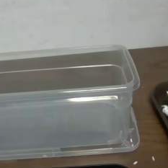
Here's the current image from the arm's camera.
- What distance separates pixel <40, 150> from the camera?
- I'd estimate 32.4 cm.
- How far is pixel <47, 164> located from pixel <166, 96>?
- 22.9 cm
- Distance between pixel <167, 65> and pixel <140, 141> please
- Looks like 25.5 cm.
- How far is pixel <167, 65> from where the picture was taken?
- Roughly 52.5 cm from the viewpoint.
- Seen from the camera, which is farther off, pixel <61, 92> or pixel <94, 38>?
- Pixel <94, 38> lies farther out.
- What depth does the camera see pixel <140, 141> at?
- Depth: 33.0 cm.
